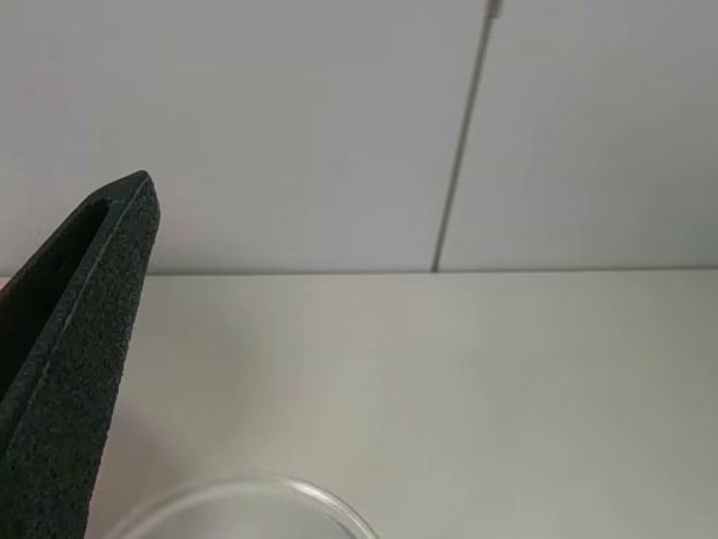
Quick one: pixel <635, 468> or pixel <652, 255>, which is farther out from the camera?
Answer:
pixel <652, 255>
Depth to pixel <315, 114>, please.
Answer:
332 millimeters
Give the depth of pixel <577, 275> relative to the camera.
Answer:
418 millimeters
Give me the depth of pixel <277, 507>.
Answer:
214 millimeters
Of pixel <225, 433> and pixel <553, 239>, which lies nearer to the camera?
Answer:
pixel <225, 433>
